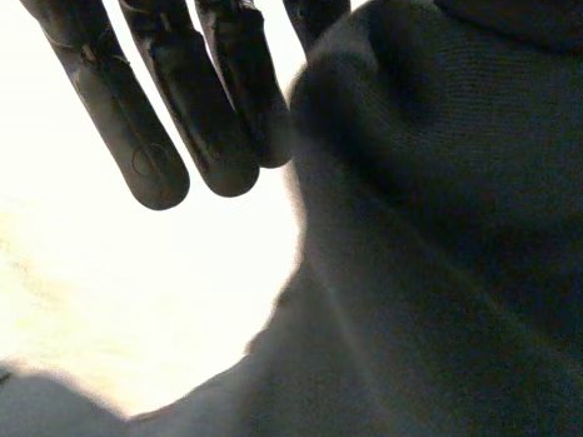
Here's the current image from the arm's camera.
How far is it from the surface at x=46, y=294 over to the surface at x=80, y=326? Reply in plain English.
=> The distance of the surface at x=46, y=294 from the surface at x=80, y=326 is about 5.5 cm.
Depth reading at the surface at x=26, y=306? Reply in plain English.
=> The distance between the lens and the surface at x=26, y=306 is 58.2 cm.
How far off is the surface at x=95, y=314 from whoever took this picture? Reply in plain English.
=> The surface at x=95, y=314 lies at roughly 61.8 cm from the camera.
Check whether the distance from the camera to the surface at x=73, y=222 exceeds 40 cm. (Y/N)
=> Y
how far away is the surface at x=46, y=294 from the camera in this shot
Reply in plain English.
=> The range from the camera to the surface at x=46, y=294 is 59.6 cm.
